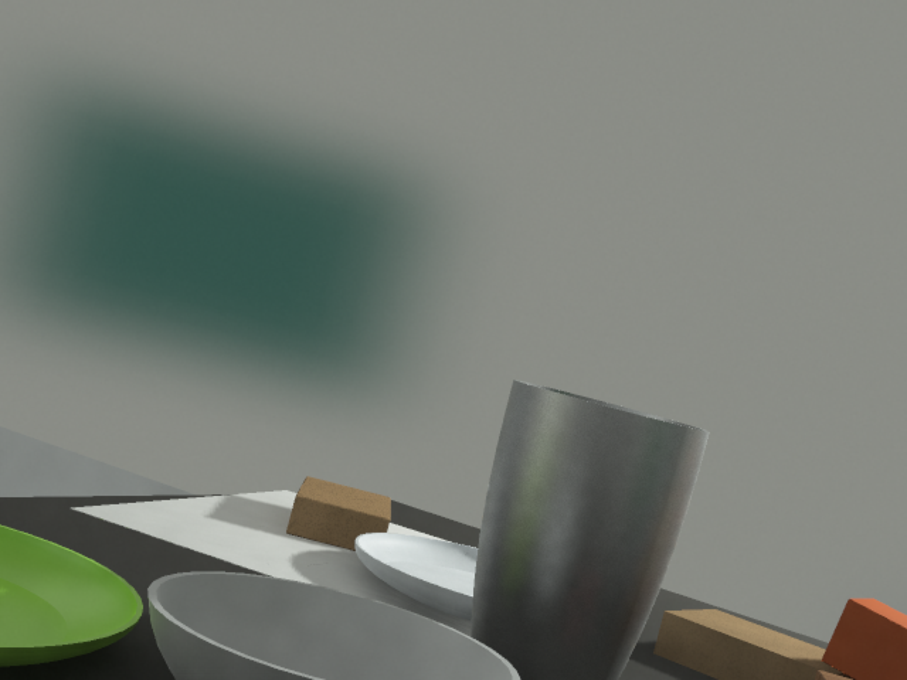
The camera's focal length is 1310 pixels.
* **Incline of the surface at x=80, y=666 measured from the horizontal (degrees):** 0°
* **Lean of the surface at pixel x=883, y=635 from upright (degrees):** 0°
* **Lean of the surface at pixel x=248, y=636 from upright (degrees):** 40°
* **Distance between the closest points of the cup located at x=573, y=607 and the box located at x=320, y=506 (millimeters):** 197 millimeters
